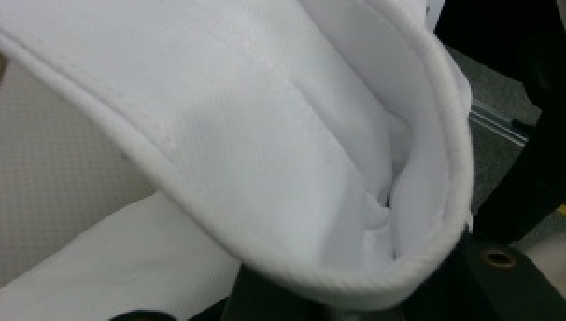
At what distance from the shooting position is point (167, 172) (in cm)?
6.7

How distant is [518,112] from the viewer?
50.29 inches

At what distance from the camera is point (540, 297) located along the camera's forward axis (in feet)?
0.184

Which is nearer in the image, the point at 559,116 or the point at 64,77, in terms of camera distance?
the point at 64,77

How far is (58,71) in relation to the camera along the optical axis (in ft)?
0.235

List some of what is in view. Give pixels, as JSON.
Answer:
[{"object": "shirt", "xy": [241, 129]}]

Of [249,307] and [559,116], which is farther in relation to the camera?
[559,116]

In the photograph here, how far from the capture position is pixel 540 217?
45.4cm

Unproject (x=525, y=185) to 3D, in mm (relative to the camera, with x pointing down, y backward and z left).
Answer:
(28, -424, -272)

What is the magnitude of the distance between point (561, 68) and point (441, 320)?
323 millimetres

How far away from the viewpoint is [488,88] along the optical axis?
130.2 cm

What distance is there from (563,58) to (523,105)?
1160 millimetres

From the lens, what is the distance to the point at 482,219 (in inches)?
20.68

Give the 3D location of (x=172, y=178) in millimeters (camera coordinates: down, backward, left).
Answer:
(3, -67, 17)

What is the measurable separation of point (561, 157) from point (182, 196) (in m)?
0.408

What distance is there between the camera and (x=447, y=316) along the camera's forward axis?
0.237 ft
